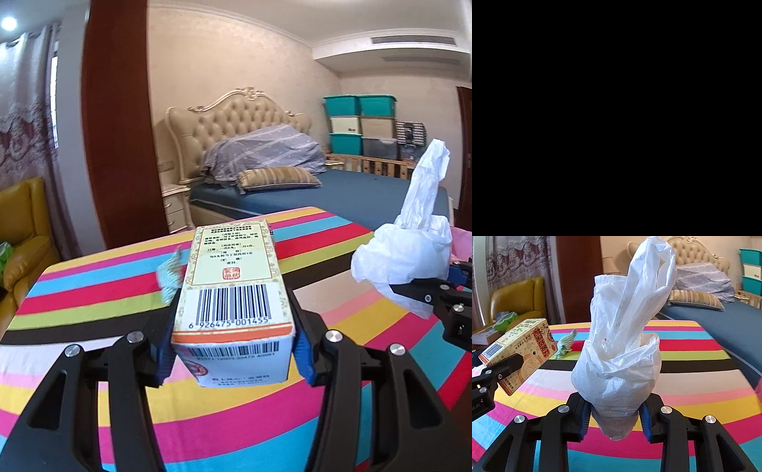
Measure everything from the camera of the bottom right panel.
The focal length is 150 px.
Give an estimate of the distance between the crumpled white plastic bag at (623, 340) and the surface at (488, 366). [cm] approx. 12.5 cm
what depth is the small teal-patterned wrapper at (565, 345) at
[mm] approx. 370 mm
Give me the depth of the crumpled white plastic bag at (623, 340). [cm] approx. 8.5 cm
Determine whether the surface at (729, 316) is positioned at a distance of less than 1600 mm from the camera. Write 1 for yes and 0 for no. 1
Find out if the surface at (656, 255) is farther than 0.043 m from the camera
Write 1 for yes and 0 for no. 1
